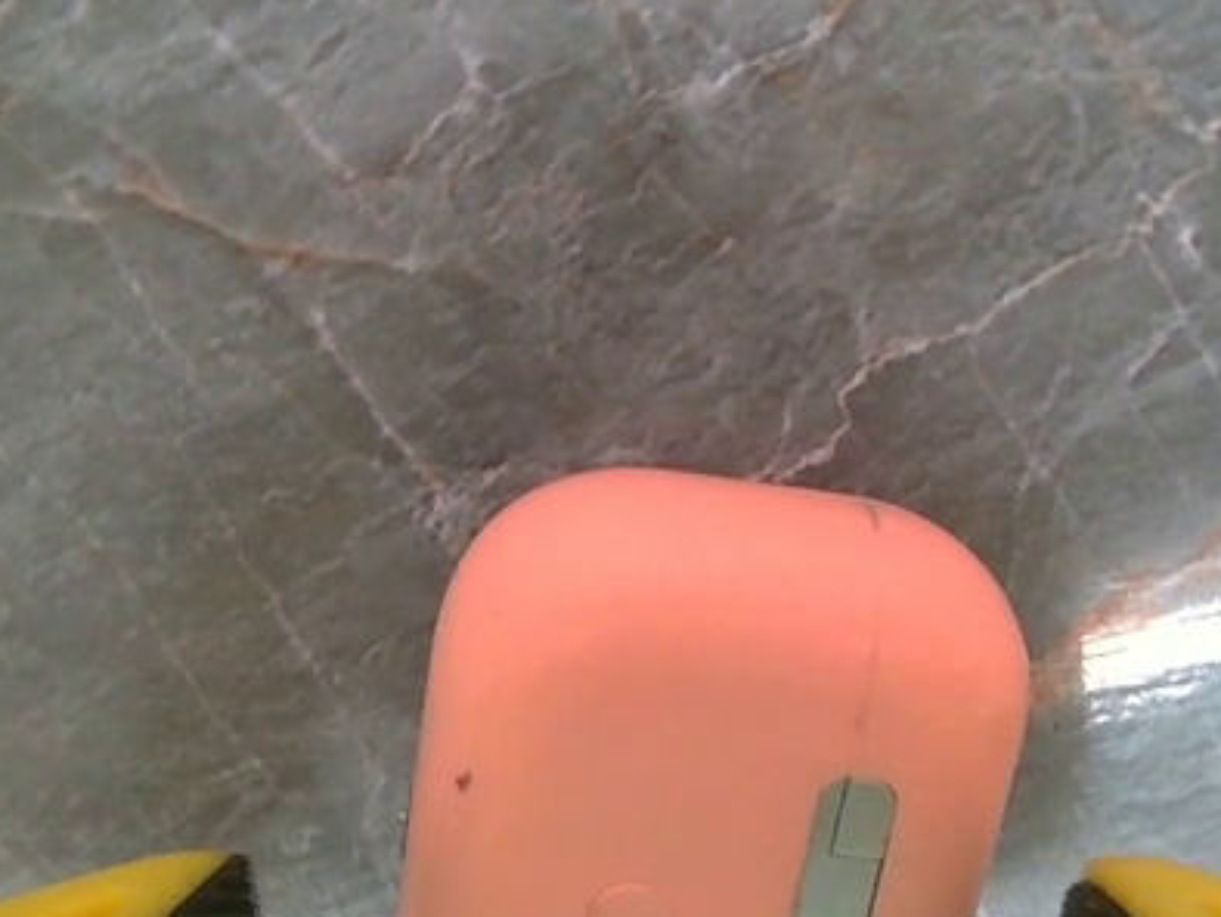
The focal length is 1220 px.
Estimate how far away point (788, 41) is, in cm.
9.3
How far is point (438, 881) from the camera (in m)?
0.090
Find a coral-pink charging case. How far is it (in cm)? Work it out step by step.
Location: (723, 717)
Endpoints: (414, 801), (981, 886)
Size in the image = √((981 - 414)² + (886 - 801)²) = 573 px
Real size ≈ 4.3 cm
Depth = focal length × real size / size in the image = 1220 × 4.3 / 573 = 9.2 cm
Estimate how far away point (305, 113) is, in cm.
9.3
